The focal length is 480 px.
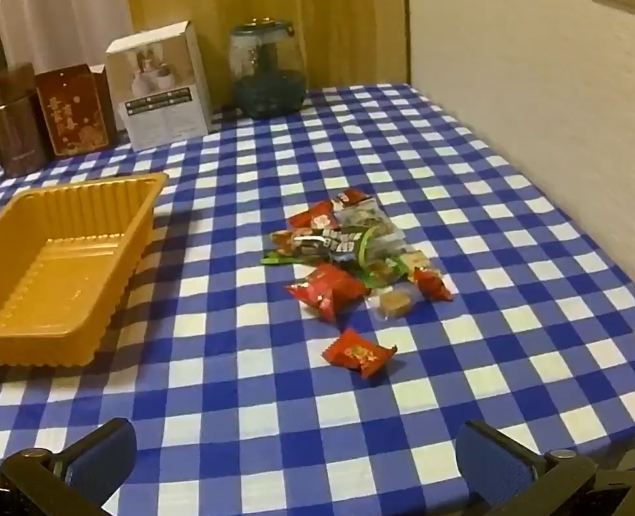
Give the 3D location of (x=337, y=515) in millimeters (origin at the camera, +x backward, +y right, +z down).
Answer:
(-259, 13, 150)

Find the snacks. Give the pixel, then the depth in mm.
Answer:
(350, 253), 431 mm

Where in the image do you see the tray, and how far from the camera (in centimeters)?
(36, 341), 34.0 centimeters

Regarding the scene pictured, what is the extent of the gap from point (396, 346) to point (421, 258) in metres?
0.106

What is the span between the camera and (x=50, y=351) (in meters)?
0.353

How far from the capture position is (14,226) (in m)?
0.511

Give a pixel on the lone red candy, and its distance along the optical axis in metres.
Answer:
(358,354), 0.344 metres

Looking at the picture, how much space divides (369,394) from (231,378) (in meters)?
0.105

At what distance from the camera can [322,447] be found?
0.989 feet

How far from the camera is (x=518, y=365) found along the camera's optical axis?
343 millimetres

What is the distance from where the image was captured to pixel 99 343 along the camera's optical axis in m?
0.393

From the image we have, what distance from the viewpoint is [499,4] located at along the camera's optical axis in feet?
1.798

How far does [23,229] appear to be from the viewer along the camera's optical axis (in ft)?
1.727

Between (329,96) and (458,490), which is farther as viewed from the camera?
(329,96)

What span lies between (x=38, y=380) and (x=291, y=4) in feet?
2.479

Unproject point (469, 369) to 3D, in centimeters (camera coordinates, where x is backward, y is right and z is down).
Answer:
(-34.5, 11.3, 8.1)

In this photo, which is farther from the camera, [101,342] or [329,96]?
[329,96]

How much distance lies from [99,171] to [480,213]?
577 mm

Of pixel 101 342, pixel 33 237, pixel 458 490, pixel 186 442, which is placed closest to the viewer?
pixel 458 490

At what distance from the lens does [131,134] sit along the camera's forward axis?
2.504ft
